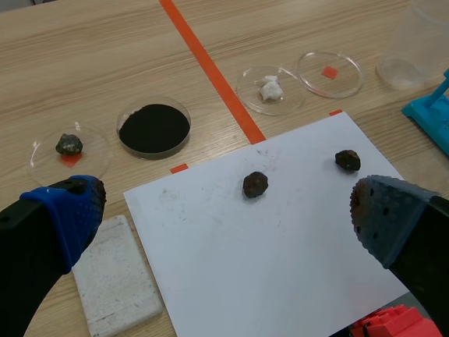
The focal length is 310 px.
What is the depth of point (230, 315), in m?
0.27
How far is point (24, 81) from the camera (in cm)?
40.3
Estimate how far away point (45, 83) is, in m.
0.40
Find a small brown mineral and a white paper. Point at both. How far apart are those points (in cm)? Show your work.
Small brown mineral: pixel (256, 183), depth ≈ 31.6 cm
White paper: pixel (263, 276), depth ≈ 28.8 cm
Offset in the image plane ≈ 8.8 cm
Depth offset = 31.6 - 28.8 = 2.8 cm
Distance = sqrt(offset in the image plane^2 + depth offset^2) = sqrt(8.8^2 + 2.8^2) = 9.2 cm
